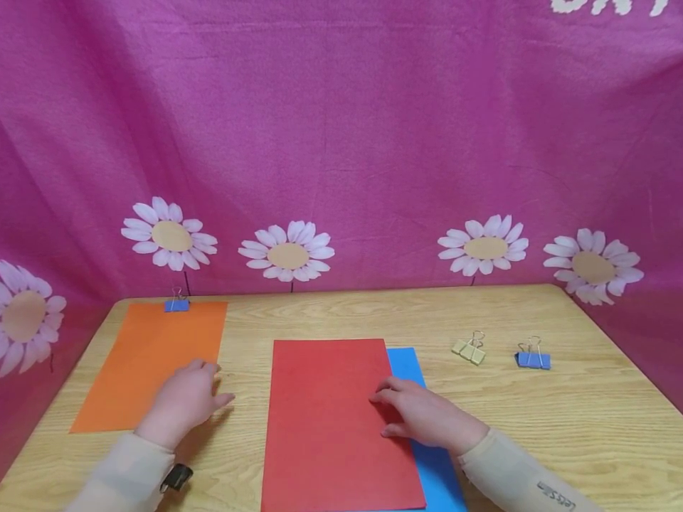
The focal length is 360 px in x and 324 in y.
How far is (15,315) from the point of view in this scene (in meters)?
0.42

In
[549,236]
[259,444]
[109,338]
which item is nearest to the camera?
[259,444]

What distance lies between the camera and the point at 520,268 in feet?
2.67

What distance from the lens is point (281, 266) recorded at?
27.91 inches

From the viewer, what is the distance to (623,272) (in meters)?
0.67

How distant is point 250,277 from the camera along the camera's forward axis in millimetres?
742

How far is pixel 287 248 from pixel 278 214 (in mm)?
84

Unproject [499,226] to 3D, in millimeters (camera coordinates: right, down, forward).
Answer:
(290, -61, 692)

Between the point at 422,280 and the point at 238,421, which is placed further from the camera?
the point at 422,280

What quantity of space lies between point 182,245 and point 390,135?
0.45 m

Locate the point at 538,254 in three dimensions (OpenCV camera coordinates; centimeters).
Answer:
(40.6, -0.3, 78.7)

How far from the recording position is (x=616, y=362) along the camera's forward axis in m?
0.67

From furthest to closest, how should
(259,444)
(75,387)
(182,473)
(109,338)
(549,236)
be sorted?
(549,236) → (109,338) → (75,387) → (259,444) → (182,473)

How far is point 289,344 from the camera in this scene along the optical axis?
663 millimetres

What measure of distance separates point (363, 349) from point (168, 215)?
452 millimetres

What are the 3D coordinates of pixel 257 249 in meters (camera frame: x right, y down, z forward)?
(-0.160, -0.015, 0.667)

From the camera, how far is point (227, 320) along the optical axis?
0.72 m

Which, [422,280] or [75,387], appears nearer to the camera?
[75,387]

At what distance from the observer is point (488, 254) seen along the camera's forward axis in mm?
762

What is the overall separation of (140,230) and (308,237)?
0.32m

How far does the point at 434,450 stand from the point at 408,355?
18.2 centimetres

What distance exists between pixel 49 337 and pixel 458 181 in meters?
0.70

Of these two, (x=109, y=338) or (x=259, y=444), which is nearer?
(x=259, y=444)
